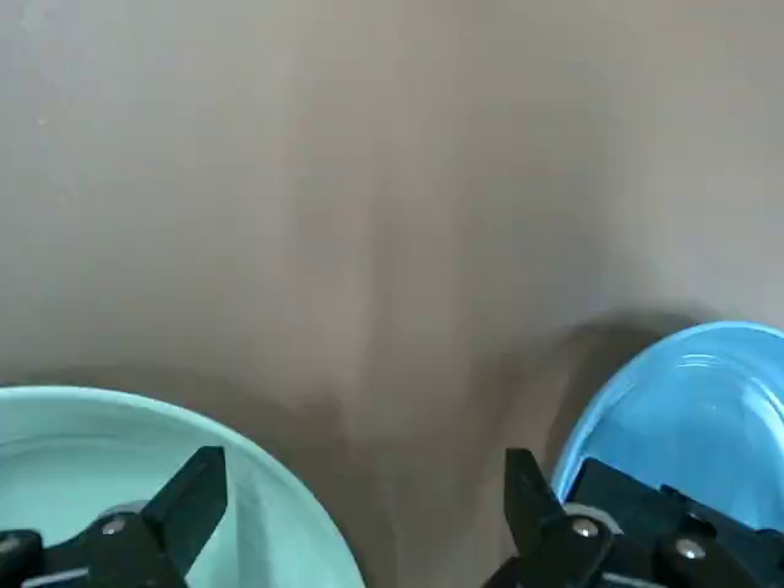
Tell the distance of the fingers tips to the green IKEA plate at column 86, row 452.
Options: 8.9 centimeters | 5.6 centimeters
Answer:
8.9 centimeters
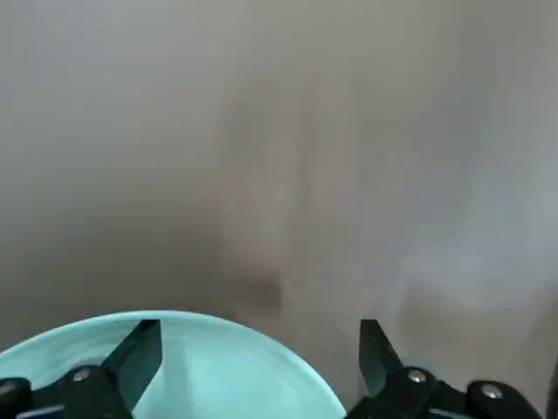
Tell the distance of the fingers tips to the green IKEA plate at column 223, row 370.
Options: 0.9 centimeters | 1.5 centimeters | 0.5 centimeters | 2.7 centimeters
Answer:
2.7 centimeters
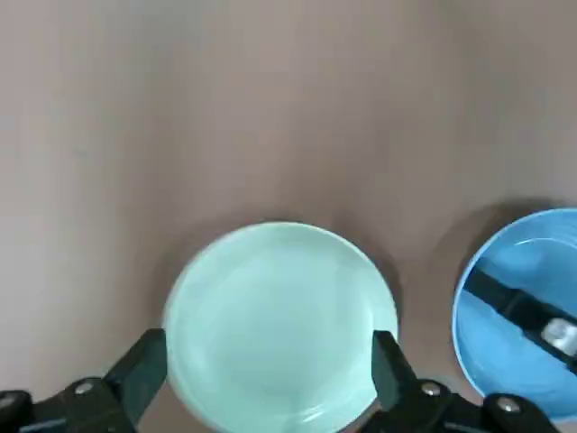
Tell the distance of the fingers tips to the green IKEA plate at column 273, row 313.
Options: 1.8 centimeters | 17.1 centimeters | 8.1 centimeters | 3.8 centimeters
Answer:
17.1 centimeters
